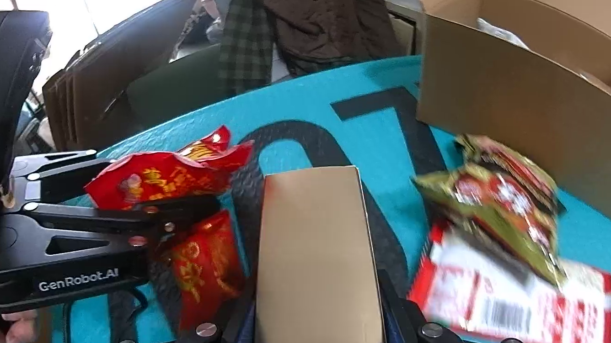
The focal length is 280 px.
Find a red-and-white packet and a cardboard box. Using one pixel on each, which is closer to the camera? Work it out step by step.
Red-and-white packet: pixel (476, 292), depth ≈ 11.4 cm
Cardboard box: pixel (319, 324), depth ≈ 8.5 cm
Comparison: 8.5 < 11.4
Closer to the camera: cardboard box
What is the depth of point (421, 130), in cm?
19.7
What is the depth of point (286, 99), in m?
0.234
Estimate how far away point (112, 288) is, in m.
0.081
